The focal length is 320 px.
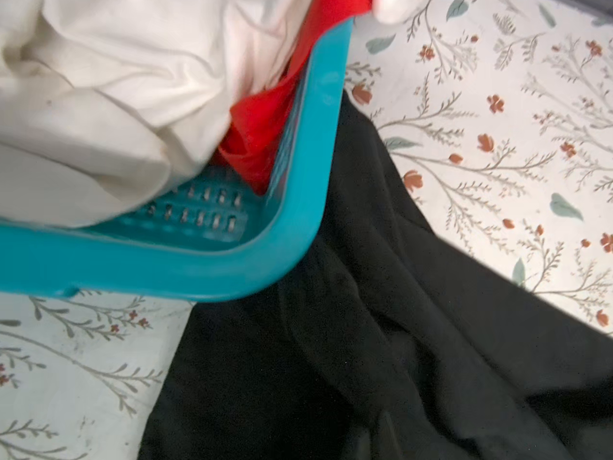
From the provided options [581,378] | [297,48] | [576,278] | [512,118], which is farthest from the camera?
[512,118]

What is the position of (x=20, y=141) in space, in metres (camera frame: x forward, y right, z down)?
(0.185, -0.132, -0.038)

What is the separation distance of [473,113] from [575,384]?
203 millimetres

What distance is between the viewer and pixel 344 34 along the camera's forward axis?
12.8cm

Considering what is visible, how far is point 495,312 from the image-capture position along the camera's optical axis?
0.19m

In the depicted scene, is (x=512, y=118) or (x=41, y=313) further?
(x=512, y=118)

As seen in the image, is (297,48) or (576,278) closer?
(297,48)

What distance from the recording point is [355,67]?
0.840ft

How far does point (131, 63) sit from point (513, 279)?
0.27 meters

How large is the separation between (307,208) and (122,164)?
0.13m

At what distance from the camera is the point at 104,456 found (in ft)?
0.58

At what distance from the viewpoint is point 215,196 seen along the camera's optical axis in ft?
0.71

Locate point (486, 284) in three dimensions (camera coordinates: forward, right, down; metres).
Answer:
(0.200, 0.122, 0.035)

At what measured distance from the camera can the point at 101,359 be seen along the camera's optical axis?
0.19 meters

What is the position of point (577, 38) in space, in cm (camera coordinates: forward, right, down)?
(28.5, 26.9, -17.8)

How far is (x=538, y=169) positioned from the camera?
0.24m

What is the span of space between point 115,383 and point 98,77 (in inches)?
6.02

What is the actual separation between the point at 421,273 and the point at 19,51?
0.24 m

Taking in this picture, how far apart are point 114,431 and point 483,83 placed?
1.100 ft

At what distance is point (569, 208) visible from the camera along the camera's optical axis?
22.9 centimetres

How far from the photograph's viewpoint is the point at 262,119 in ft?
0.50

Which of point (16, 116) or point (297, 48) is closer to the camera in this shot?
point (297, 48)

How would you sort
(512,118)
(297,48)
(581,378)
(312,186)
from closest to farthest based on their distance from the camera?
(312,186) < (297,48) < (581,378) < (512,118)
